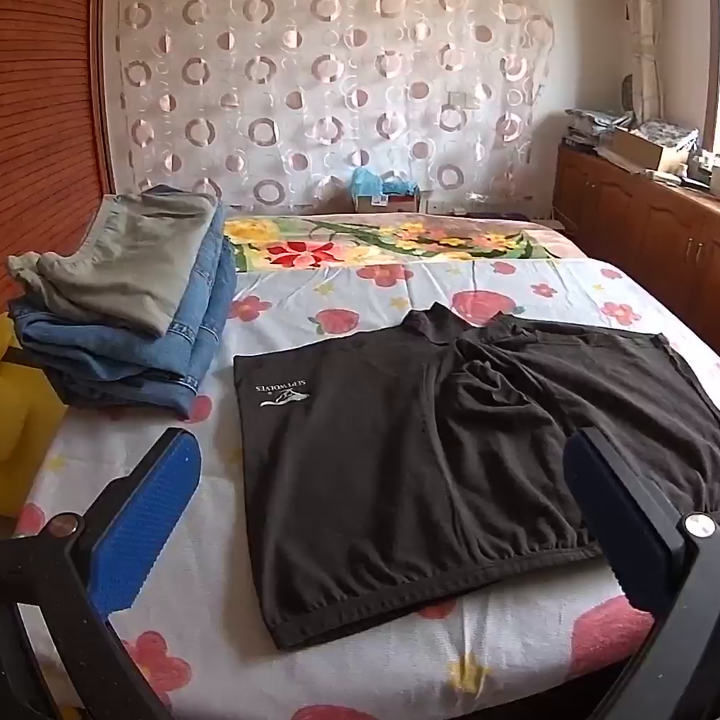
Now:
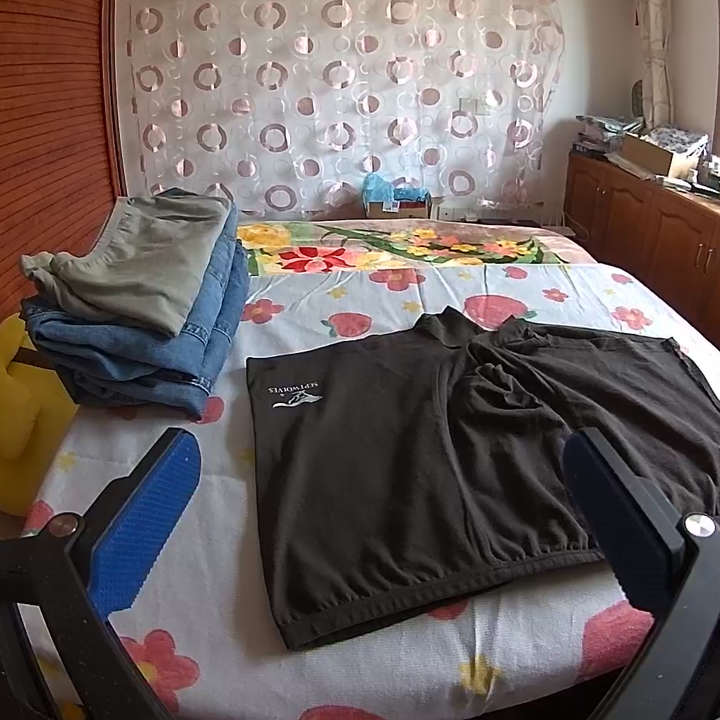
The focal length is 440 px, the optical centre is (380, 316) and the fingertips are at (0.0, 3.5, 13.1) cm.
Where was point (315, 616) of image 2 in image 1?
[304, 617]
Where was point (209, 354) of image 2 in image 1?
[196, 353]
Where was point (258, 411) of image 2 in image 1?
[246, 411]
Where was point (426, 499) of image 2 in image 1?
[413, 498]
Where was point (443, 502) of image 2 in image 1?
[431, 501]
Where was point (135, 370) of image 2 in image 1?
[123, 370]
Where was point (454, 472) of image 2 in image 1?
[442, 471]
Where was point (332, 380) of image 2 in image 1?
[319, 378]
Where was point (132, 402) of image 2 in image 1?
[119, 402]
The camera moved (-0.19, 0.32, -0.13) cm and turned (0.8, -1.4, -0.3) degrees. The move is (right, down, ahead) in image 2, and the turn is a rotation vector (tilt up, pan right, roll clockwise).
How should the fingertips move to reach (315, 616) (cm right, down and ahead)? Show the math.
Same point in image 1: (304, 617)
Lens distortion: too large to triangulate
Estimated depth: about 17.7 cm
Right of the camera: about -3.2 cm
Down from the camera: about 14.7 cm
From the fingertips = (right, down, depth) - fingertips = (-3.2, 14.7, 17.7) - (0.0, 3.5, 13.1) = (-3.2, 11.2, 4.6) cm
Between the fingers? no
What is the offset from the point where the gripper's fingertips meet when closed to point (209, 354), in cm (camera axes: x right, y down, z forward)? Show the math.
Same point in image 1: (196, 353)
Lens distortion: small
With the camera's turn undone = (196, 353) rotated by (-0.8, 1.4, 0.3) degrees = (208, 358)
Shift in y = 358 - 354 = 4 px, too small to triangulate
Estimated depth: about 33.4 cm
Right of the camera: about -13.7 cm
Down from the camera: about 3.0 cm
From the fingertips = (right, down, depth) - fingertips = (-13.7, 3.0, 33.4) - (0.0, 3.5, 13.1) = (-13.7, -0.5, 20.3) cm
Between the fingers? no
